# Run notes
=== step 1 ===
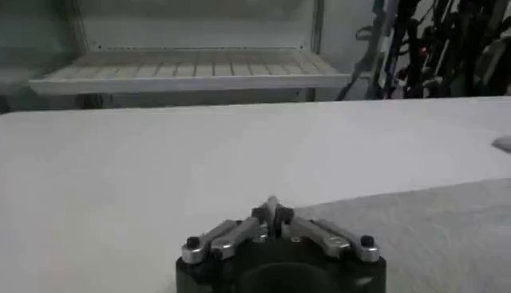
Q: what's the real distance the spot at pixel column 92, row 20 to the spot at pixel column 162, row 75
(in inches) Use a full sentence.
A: Between the spot at pixel column 92, row 20 and the spot at pixel column 162, row 75, the distance is 18.6 in.
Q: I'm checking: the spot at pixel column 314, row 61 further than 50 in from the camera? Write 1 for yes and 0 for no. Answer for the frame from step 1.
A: 0
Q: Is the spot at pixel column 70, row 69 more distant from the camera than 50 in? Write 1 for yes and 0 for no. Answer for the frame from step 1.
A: 0
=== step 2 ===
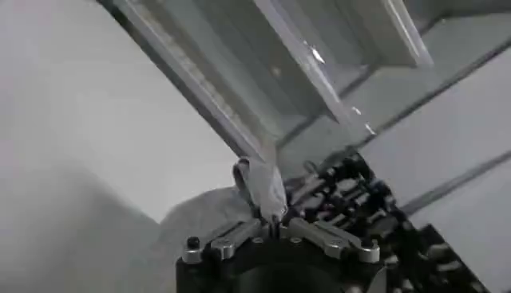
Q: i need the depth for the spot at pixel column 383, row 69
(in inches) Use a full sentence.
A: The scene depth at the spot at pixel column 383, row 69 is 50.7 in.
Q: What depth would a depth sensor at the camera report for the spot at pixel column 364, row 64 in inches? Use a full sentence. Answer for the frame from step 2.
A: From the lens, the spot at pixel column 364, row 64 is about 52.3 in away.
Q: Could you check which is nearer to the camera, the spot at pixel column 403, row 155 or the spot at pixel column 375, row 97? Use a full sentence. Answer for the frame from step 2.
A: Between the spot at pixel column 403, row 155 and the spot at pixel column 375, row 97, the one closer to the camera is the spot at pixel column 375, row 97.
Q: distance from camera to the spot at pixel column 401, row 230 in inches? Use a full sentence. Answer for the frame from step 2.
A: From the lens, the spot at pixel column 401, row 230 is about 55.8 in away.
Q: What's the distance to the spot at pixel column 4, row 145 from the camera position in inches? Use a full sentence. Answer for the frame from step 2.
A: The range from the camera to the spot at pixel column 4, row 145 is 8.5 in.
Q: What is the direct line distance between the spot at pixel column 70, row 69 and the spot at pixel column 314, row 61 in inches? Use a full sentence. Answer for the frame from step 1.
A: The segment joining the spot at pixel column 70, row 69 and the spot at pixel column 314, row 61 has a length of 29.3 in.
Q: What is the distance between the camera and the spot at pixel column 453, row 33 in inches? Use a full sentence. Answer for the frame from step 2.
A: The depth of the spot at pixel column 453, row 33 is 43.3 in.
